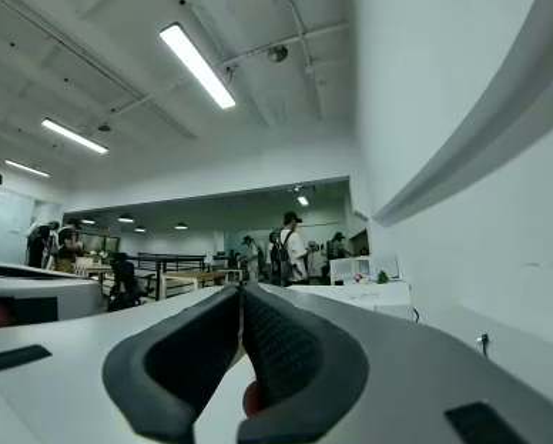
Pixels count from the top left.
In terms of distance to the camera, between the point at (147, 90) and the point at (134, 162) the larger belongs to the point at (134, 162).
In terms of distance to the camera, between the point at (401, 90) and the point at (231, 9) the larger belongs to the point at (231, 9).
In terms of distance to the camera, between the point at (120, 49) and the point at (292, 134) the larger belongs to the point at (292, 134).
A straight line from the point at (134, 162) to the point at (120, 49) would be 2.94 meters long.
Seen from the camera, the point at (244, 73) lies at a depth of 2.13 meters.
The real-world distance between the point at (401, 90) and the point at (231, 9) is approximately 1.73 meters.
